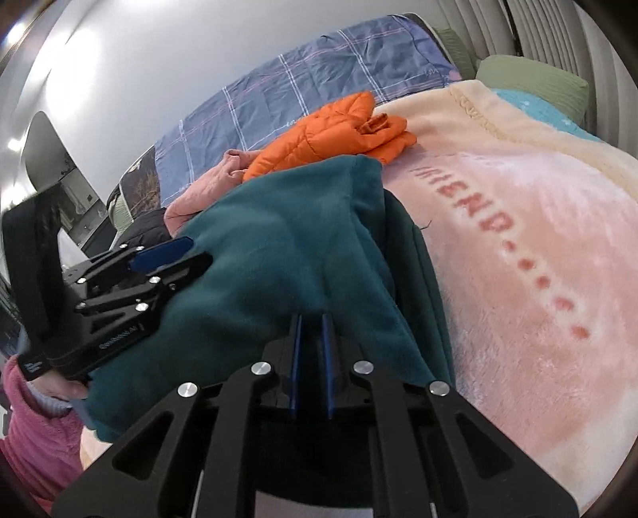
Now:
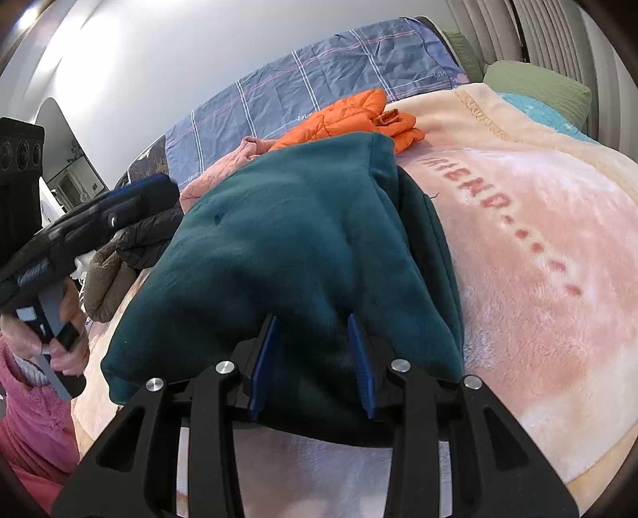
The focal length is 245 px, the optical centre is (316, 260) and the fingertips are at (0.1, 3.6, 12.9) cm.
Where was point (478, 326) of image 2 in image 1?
[470, 375]
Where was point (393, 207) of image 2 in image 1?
[376, 249]
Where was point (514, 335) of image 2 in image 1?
[511, 387]
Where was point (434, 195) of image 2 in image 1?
[425, 224]
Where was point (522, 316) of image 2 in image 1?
[521, 364]
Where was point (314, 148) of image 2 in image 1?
[295, 176]
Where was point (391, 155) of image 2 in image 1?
[377, 181]
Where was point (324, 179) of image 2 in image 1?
[304, 218]
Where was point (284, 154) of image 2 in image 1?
[264, 182]
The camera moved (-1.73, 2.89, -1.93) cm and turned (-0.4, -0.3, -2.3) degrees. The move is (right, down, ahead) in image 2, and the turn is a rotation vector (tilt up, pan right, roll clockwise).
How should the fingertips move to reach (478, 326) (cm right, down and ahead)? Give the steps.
Match in image 1: (470, 375)
Lens distortion: too large to triangulate
Depth by eye: about 13.3 cm
Right of the camera: about 10.8 cm
Down from the camera: about 4.4 cm
From the fingertips = (right, down, depth) - fingertips = (10.8, 4.4, 13.3) - (0.1, 3.6, 12.9) = (10.7, 0.8, 0.4) cm
Between the fingers? no
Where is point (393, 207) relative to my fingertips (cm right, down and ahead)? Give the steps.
Match in image 1: (376, 249)
Lens distortion: small
Without the rotation = (376, 249) rotated by (0.4, 0.3, 2.3) degrees = (378, 250)
Shift in y = 250 - 207 = 43 px
Pixels from centre = 250 - 260 = -10 px
Depth = (focal length * move down - pixels from centre * move ahead) / shift = (245 * 2.89 - (-10) * (-1.93)) / 43 = (708.05 - 19.3) / 43 = 688.75 / 43 = 16.0 cm
Right of the camera: about 5.3 cm
Down from the camera: about -3.7 cm
From the fingertips = (right, down, depth) - fingertips = (5.3, -3.7, 16.0) - (0.1, 3.6, 12.9) = (5.2, -7.3, 3.1) cm
Between the fingers? no
